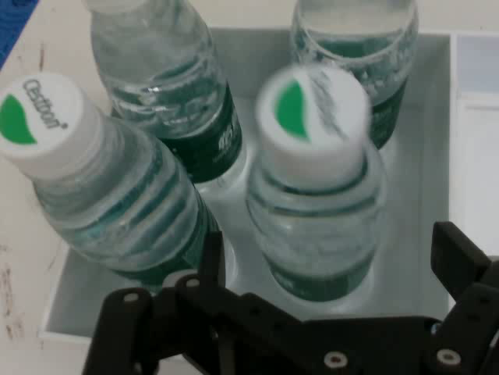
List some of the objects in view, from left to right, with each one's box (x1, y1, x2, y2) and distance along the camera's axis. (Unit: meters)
clear plastic water bottle: [0, 73, 218, 291]; 0.177 m
gray plastic tray: [41, 29, 451, 342]; 0.300 m
clear plastic water bottle: [85, 0, 246, 191]; 0.206 m
clear plastic water bottle: [246, 65, 387, 302]; 0.159 m
clear plastic water bottle: [292, 0, 419, 148]; 0.204 m

